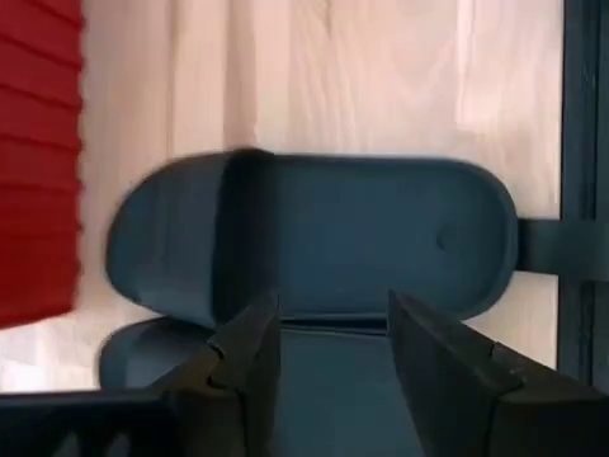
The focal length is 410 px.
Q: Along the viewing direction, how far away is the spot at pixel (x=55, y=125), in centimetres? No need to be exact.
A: 30
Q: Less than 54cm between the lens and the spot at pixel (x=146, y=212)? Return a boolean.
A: true
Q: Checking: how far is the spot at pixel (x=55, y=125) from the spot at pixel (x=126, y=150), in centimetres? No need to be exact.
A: 6
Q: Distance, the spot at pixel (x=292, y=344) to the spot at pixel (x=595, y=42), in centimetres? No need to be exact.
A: 20
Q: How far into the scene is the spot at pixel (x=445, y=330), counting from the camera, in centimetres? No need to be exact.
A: 8
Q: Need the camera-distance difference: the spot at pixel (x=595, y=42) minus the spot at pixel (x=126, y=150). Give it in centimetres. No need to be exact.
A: -11
